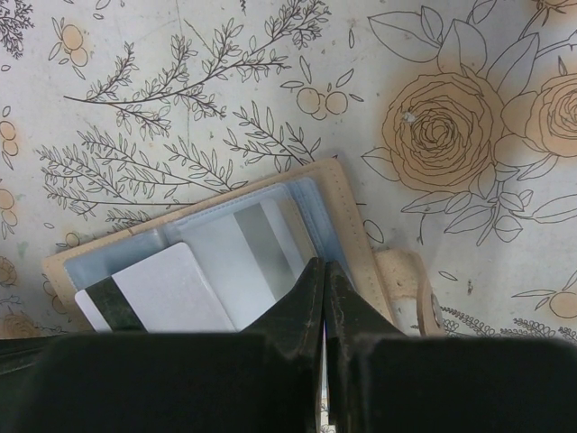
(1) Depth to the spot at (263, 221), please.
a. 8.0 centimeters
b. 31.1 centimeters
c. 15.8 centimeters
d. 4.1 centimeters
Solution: c. 15.8 centimeters
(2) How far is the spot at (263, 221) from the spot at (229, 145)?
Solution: 3.3 centimeters.
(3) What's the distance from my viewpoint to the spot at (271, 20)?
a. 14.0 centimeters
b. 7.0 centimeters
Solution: a. 14.0 centimeters
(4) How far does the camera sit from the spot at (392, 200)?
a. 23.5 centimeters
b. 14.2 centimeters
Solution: b. 14.2 centimeters
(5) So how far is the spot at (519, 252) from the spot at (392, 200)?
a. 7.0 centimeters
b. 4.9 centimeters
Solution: b. 4.9 centimeters
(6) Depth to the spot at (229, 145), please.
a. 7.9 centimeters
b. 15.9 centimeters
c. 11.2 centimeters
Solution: b. 15.9 centimeters
